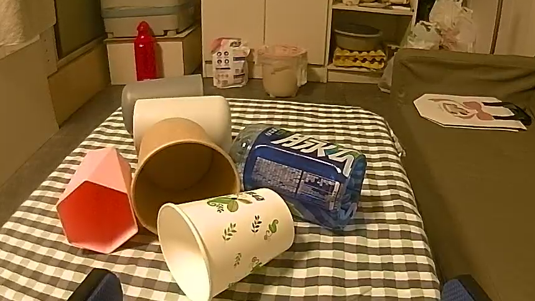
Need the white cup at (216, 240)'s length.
About 9.6 centimeters.

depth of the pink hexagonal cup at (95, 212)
About 27.1 centimeters.

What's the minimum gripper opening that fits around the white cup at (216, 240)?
About 5.7 centimeters.

